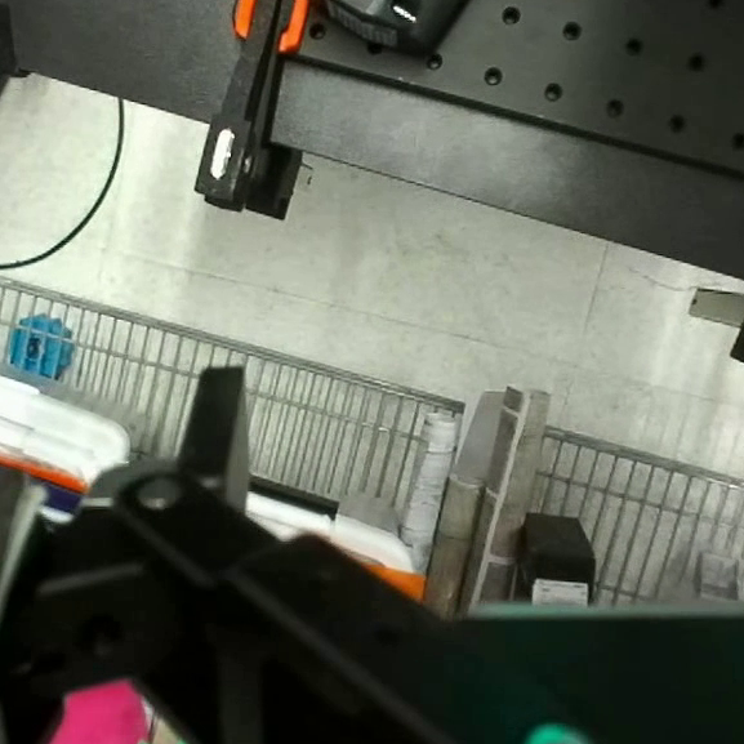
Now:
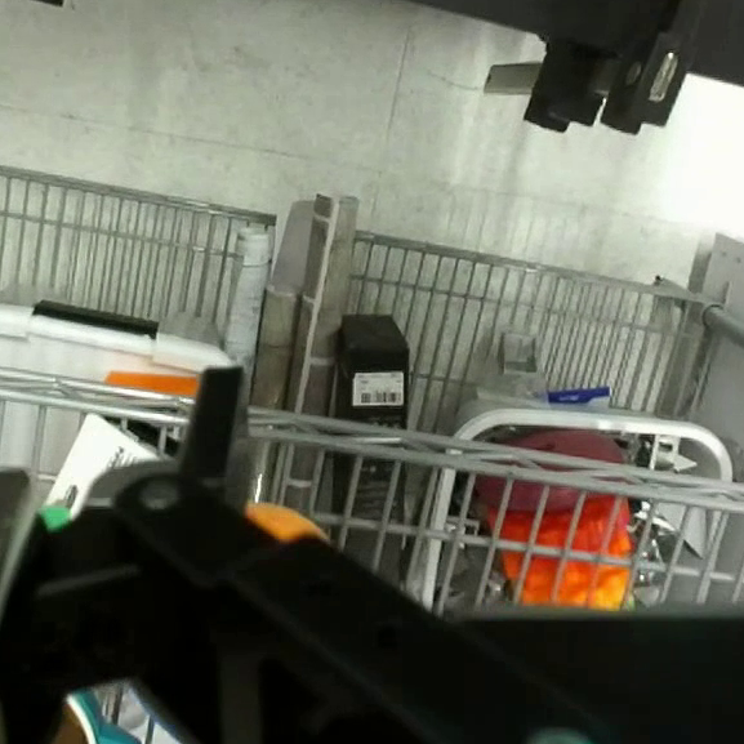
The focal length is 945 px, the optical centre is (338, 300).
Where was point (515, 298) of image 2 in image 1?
[715, 514]
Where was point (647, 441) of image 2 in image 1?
out of view
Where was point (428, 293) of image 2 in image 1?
[620, 499]
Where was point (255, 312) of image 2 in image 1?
[436, 500]
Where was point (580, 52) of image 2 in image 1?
out of view
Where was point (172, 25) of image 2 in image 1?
[378, 212]
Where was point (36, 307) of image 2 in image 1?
hidden
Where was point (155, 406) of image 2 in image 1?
hidden
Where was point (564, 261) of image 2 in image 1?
out of view
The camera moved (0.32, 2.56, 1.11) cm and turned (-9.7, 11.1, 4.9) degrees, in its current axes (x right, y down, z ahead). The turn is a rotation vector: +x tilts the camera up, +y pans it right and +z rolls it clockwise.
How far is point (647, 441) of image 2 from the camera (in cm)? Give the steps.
In image 1: out of view, so can't triangulate
Depth by eye ≈ 100.4 cm
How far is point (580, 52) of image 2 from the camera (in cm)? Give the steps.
In image 1: out of view, so can't triangulate
Depth by eye ≈ 41.1 cm
